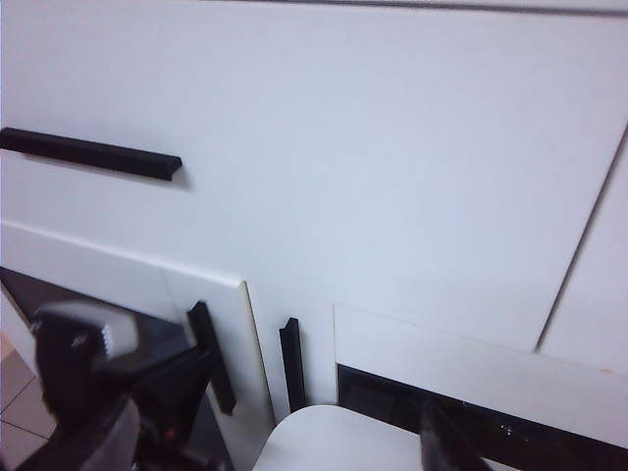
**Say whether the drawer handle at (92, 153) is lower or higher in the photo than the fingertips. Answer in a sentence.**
The drawer handle at (92, 153) is higher in the photo.

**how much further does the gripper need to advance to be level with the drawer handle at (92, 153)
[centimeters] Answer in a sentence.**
Along where the gripper points, the separation between its tips and the drawer handle at (92, 153) is 20.6 centimeters.

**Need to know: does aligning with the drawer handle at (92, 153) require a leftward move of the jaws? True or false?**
True.

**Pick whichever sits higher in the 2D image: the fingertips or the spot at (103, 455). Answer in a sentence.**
In the 2D image, the fingertips appear higher than the spot at (103, 455).

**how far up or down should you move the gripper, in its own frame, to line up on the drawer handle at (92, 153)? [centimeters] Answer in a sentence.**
The gripper's vertical error to the drawer handle at (92, 153), expressed in its own frame, is 2.4 centimeters down.

